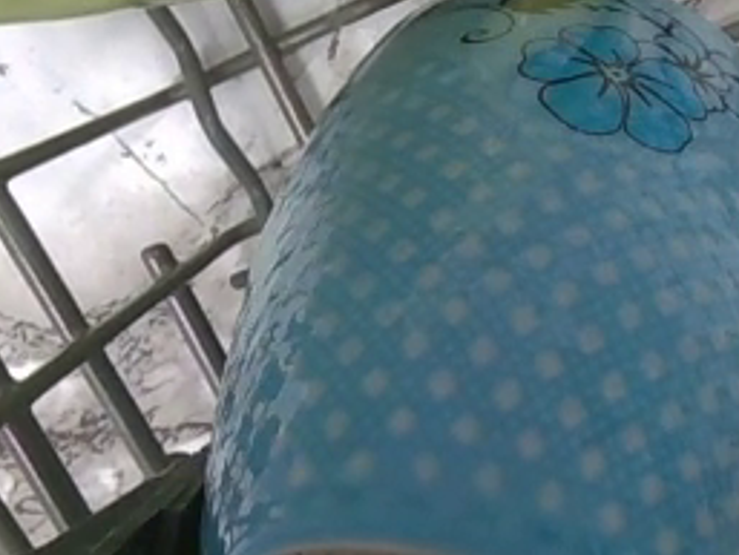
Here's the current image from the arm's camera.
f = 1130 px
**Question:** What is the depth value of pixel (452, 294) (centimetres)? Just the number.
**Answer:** 10.3

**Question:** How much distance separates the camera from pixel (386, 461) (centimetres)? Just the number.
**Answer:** 9.5

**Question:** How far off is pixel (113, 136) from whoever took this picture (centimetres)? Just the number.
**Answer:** 23.9

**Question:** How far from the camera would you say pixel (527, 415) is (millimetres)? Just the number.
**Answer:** 96

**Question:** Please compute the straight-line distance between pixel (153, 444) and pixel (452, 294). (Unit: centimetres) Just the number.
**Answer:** 10.0

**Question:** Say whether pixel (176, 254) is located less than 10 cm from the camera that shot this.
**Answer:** no

